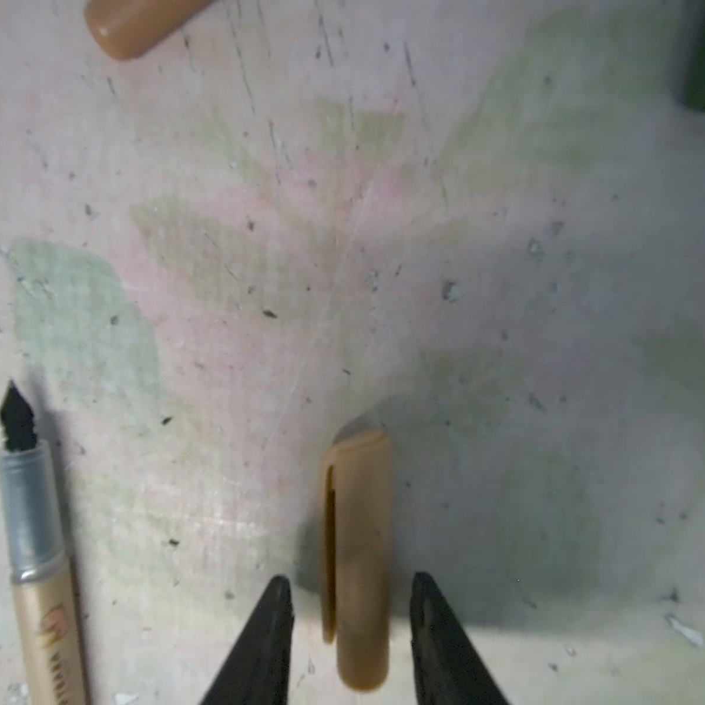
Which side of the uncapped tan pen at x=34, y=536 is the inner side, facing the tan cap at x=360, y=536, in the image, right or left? right
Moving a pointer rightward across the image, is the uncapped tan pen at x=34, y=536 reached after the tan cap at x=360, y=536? no
